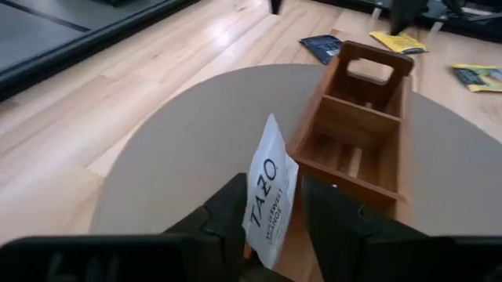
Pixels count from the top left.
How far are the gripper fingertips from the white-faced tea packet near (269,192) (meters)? 0.007
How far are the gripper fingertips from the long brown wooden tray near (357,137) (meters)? 0.137
